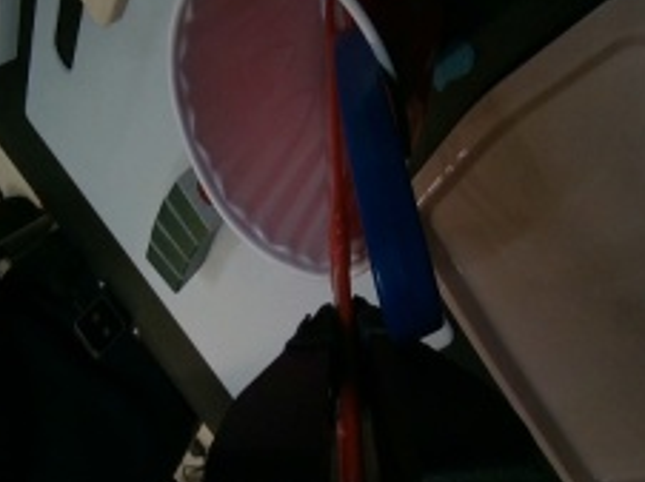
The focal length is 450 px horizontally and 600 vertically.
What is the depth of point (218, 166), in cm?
19.8
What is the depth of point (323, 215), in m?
0.205
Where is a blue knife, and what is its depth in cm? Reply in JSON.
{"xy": [381, 209], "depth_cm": 10.3}
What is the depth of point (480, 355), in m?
0.291
